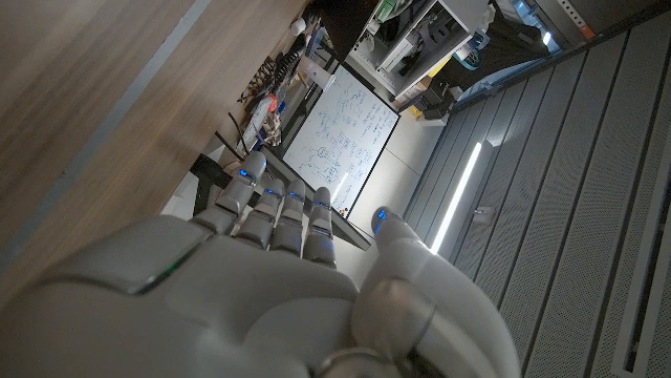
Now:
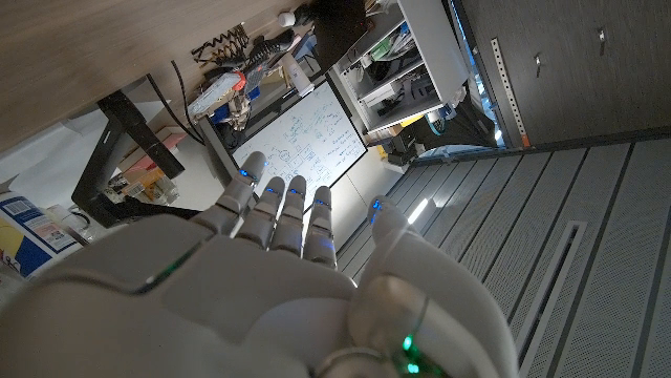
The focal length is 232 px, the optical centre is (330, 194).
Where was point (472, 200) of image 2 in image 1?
[534, 124]
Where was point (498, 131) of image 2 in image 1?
[546, 35]
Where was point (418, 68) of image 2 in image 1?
[432, 8]
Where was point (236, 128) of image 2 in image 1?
[274, 144]
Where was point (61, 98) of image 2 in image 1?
[173, 175]
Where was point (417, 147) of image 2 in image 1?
[453, 91]
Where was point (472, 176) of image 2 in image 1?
[527, 98]
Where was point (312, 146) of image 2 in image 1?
[345, 133]
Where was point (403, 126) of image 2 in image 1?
[431, 76]
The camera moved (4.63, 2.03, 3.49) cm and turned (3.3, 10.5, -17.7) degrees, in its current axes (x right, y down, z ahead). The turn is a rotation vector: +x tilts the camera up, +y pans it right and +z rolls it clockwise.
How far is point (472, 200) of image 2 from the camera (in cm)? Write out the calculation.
Same point in image 1: (534, 124)
Lens distortion: small
With the camera's turn undone = (534, 124) rotated by (-3.3, -10.5, 17.7) degrees = (475, 196)
Parallax in y = 196 - 200 = -4 px, too small to triangulate
Estimated depth: about 198.1 cm
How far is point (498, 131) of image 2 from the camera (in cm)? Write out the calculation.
Same point in image 1: (546, 35)
Lens distortion: small, but non-square pixels can throw off triangulation
Estimated depth: about 210.3 cm
